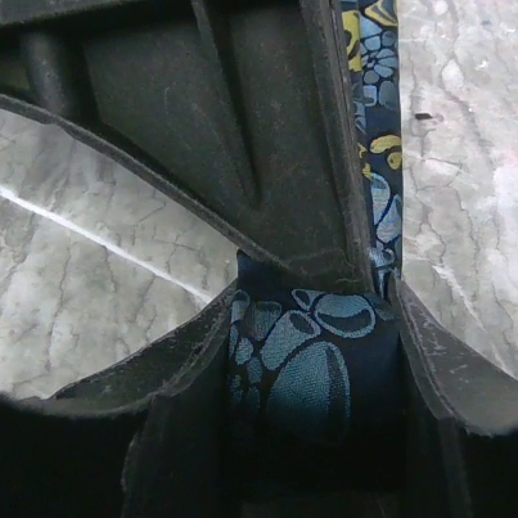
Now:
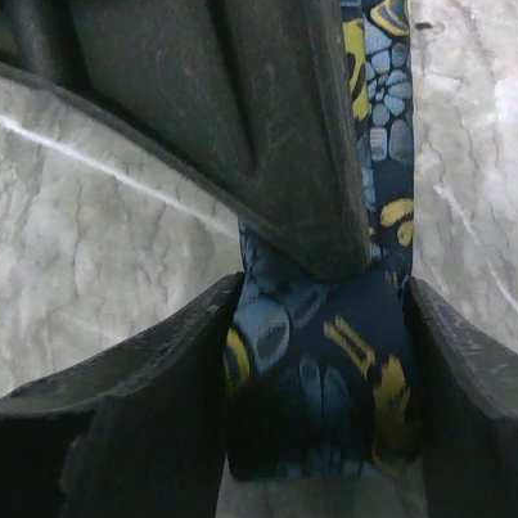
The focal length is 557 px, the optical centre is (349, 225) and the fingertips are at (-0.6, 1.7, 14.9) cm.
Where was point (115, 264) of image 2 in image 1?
[94, 335]
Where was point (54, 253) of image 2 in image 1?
[31, 323]
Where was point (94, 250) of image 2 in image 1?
[74, 320]
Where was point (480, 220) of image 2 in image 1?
[481, 301]
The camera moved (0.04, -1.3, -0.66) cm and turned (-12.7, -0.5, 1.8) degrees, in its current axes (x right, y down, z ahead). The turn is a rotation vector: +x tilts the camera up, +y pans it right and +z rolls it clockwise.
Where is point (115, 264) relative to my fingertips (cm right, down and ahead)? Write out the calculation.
Match in image 1: (94, 335)
Lens distortion: small
With the camera's turn undone = (94, 335) rotated by (12.7, 0.5, -1.8) degrees = (106, 218)
Disparity in y = 218 - 264 = -46 px
Pixels from centre = 218 - 225 = -7 px
Depth = (focal length · move down - pixels from centre · move ahead) / disparity = (557 · (-1.3) - (-7) · (-0.66)) / (-46) = (-724.1 - 4.62) / (-46) = -728.72 / (-46) = 15.8 cm
Right of the camera = (x - centre x) · depth / focal length = (115 - 349) · 15.8 / 557 = -6.6 cm
Down from the camera = (y - centre y) · depth / focal length = (264 - 225) · 15.8 / 557 = 1.1 cm
Offset = (right, down, depth) - fingertips = (-6.6, 1.1, 15.8) - (-0.6, 1.7, 14.9) = (-6.0, -0.6, 0.9) cm
Between the fingers? no
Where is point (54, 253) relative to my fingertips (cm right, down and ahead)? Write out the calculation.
Match in image 1: (31, 323)
Lens distortion: small
With the camera's turn undone = (31, 323) rotated by (12.7, 0.5, -1.8) degrees = (44, 208)
Disparity in y = 208 - 253 = -45 px
Pixels from centre = 208 - 225 = -17 px
Depth = (focal length · move down - pixels from centre · move ahead) / disparity = (557 · (-1.3) - (-17) · (-0.66)) / (-45) = (-724.1 - 11.22) / (-45) = -735.32 / (-45) = 16.3 cm
Right of the camera = (x - centre x) · depth / focal length = (54 - 349) · 16.3 / 557 = -8.6 cm
Down from the camera = (y - centre y) · depth / focal length = (253 - 225) · 16.3 / 557 = 0.8 cm
Offset = (right, down, depth) - fingertips = (-8.6, 0.8, 16.3) - (-0.6, 1.7, 14.9) = (-8.0, -0.9, 1.4) cm
Between the fingers? no
